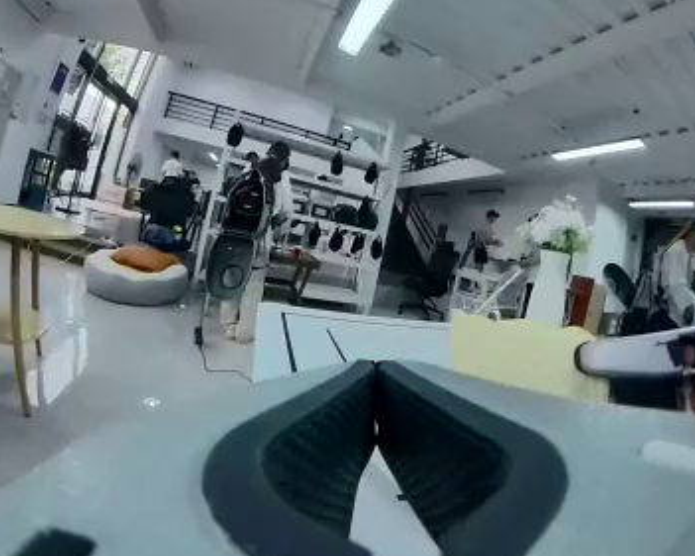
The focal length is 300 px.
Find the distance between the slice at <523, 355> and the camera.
8.8 in
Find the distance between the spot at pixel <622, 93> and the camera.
75.0 in
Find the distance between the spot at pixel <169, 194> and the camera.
124.2 in
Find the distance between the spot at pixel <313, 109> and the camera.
186.4 in
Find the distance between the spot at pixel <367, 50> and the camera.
101.6 in
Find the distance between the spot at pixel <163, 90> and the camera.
172.3 in
